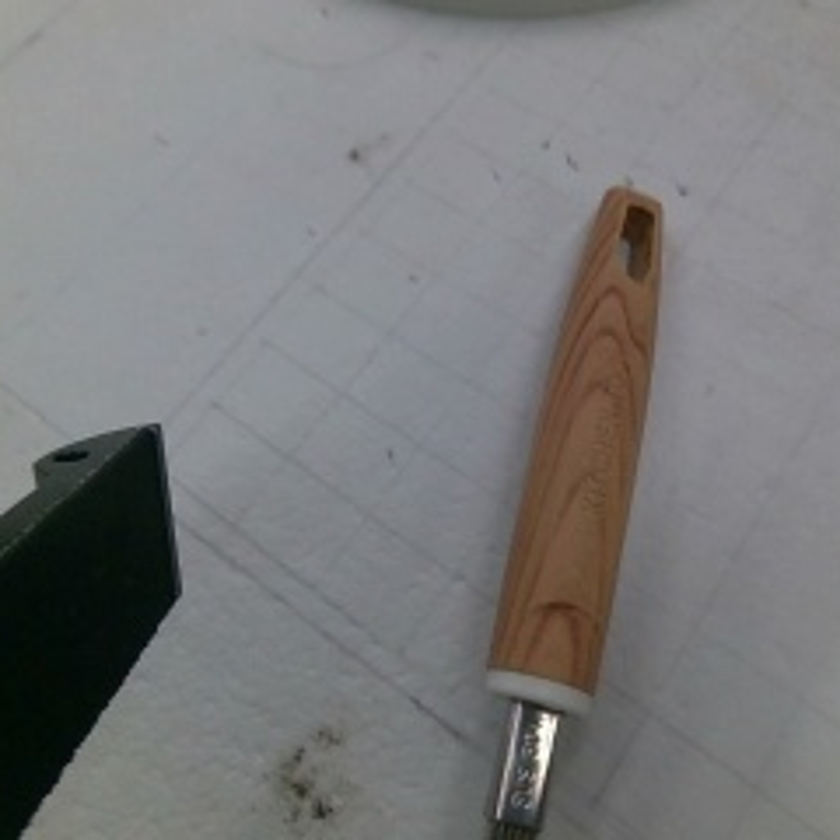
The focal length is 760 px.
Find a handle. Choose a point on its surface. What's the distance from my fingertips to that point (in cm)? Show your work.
Where the fingertips would meet: at (516, 470), depth ≈ 11.4 cm
Handle: at (589, 435), depth ≈ 15.4 cm
Forward = object depth - fingertip depth = 15.4 - 11.4 = 4.0 cm
Right of the fingertips ≈ 1.8 cm
Down from the fingertips ≈ -0.4 cm
Distance = √(forward² + right² + down²) = √(4.0² + 1.8² + (-0.4)²) = 4.4 cm
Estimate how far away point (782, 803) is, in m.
0.143
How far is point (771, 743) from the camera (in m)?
0.147
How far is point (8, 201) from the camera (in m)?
0.208
